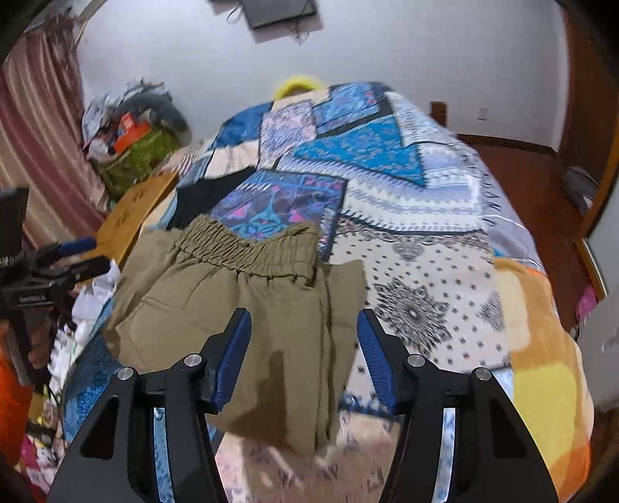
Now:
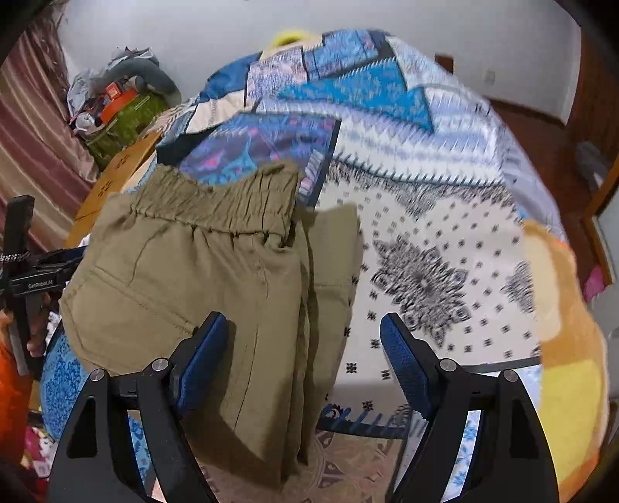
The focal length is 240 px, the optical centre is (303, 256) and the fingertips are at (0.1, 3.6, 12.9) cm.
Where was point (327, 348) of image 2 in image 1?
[342, 358]
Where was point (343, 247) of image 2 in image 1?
[352, 290]
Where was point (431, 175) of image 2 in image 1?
[421, 227]
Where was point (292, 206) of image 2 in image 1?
[314, 257]
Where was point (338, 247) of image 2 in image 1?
[348, 291]
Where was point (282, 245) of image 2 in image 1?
[307, 284]
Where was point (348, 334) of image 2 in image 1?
[357, 347]
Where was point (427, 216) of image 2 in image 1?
[417, 261]
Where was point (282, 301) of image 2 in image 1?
[307, 325]
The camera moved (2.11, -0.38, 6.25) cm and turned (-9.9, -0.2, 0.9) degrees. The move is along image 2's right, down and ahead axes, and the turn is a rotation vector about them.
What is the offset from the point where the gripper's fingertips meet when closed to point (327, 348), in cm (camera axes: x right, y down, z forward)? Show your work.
Same point in image 1: (342, 358)
Lens distortion: too large to triangulate
Depth ~ 12.4 cm
Right of the camera ~ 1.3 cm
Down from the camera ~ 5.0 cm
Offset = (right, down, depth) - fingertips = (1.3, 5.0, 12.4) - (0.1, 3.6, 12.9) = (1.2, 1.4, -0.5) cm
If I closed now, would that point be between the fingertips? maybe
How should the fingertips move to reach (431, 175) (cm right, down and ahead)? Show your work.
Same point in image 1: (421, 227)
Lens distortion: too large to triangulate
Depth ~ 25.0 cm
Right of the camera ~ 15.6 cm
Down from the camera ~ -9.8 cm
Offset = (right, down, depth) - fingertips = (15.6, -9.8, 25.0) - (0.1, 3.6, 12.9) = (15.5, -13.4, 12.1) cm
If I closed now, would that point be between the fingertips? no
